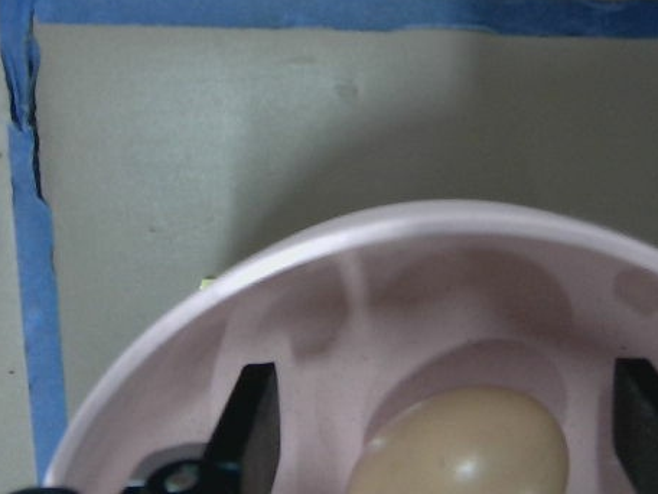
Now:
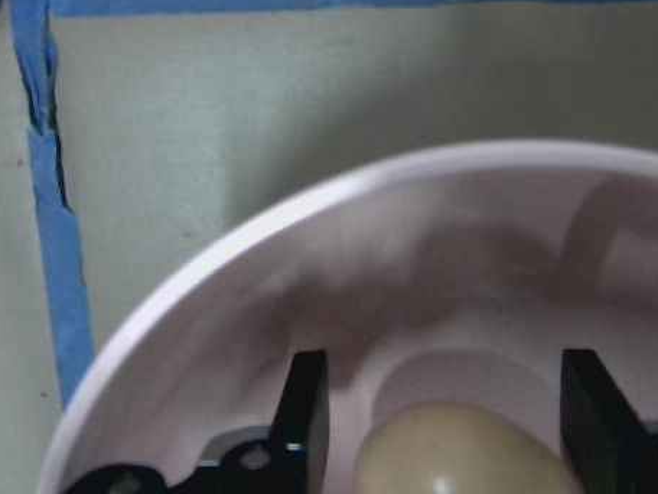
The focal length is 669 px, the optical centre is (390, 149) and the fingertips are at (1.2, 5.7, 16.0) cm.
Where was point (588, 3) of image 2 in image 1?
[532, 37]
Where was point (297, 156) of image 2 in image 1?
[259, 163]
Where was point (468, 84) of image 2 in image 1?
[418, 105]
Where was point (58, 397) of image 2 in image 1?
[25, 376]
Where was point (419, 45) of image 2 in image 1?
[374, 67]
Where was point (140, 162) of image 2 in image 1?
[112, 160]
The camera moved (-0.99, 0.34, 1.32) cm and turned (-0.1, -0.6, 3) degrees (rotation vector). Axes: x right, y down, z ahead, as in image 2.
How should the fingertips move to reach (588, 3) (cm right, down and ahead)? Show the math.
Same point in image 1: (532, 37)
Lens distortion: small
Without the rotation = (532, 37) rotated by (0.1, 0.6, -3) degrees = (533, 28)
Shift in x = 533 - 588 = -55 px
Pixels from centre = 533 - 390 = 143 px
Depth = (focal length * move right - pixels from centre * move ahead) / shift = (669 * (-0.99) - 143 * 1.32) / (-55) = (-662.31 - 188.76) / (-55) = -851.07 / (-55) = 15.5 cm
Right of the camera = (x - centre x) * depth / focal length = (588 - 390) * 15.5 / 669 = 4.6 cm
Down from the camera = (y - centre y) * depth / focal length = (3 - 149) * 15.5 / 669 = -3.4 cm
Offset = (right, down, depth) - fingertips = (4.6, -3.4, 15.5) - (1.2, 5.7, 16.0) = (3.4, -9.1, -0.5) cm
Would closing now pinch that exact spot? no
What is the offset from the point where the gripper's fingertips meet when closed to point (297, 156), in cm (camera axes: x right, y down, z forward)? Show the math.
Same point in image 1: (259, 163)
Lens distortion: small
Without the rotation = (259, 163) rotated by (0.1, 0.6, -3) degrees = (267, 168)
Shift in x = 267 - 297 = -30 px
Pixels from centre = 267 - 390 = -123 px
Depth = (focal length * move right - pixels from centre * move ahead) / shift = (669 * (-0.99) - (-123) * 1.32) / (-30) = (-662.31 - (-162.36)) / (-30) = -499.95 / (-30) = 16.7 cm
Right of the camera = (x - centre x) * depth / focal length = (297 - 390) * 16.7 / 669 = -2.3 cm
Down from the camera = (y - centre y) * depth / focal length = (156 - 149) * 16.7 / 669 = 0.2 cm
Offset = (right, down, depth) - fingertips = (-2.3, 0.2, 16.7) - (1.2, 5.7, 16.0) = (-3.5, -5.5, 0.7) cm
Would closing now pinch that exact spot? no
